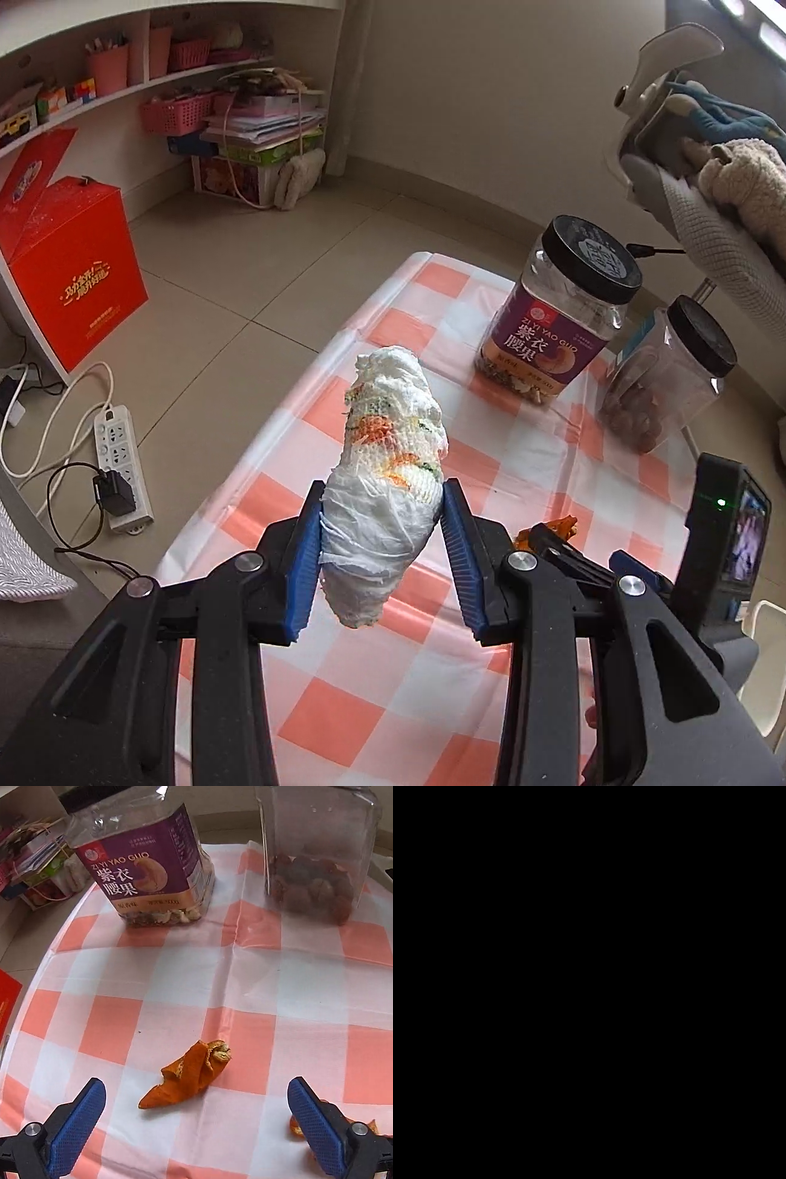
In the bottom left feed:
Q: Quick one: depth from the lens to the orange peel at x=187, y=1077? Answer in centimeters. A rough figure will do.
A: 14 cm, roughly.
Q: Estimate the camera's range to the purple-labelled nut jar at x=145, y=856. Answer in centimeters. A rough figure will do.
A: 14 cm, roughly.
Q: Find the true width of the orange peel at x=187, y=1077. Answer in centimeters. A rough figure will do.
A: About 3 cm, judging by the image.
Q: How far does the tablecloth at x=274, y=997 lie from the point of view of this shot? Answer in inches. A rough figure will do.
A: Estimated at 7 in.
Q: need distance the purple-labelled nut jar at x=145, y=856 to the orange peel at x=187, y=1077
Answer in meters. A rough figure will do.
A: It comes to 0.16 m.
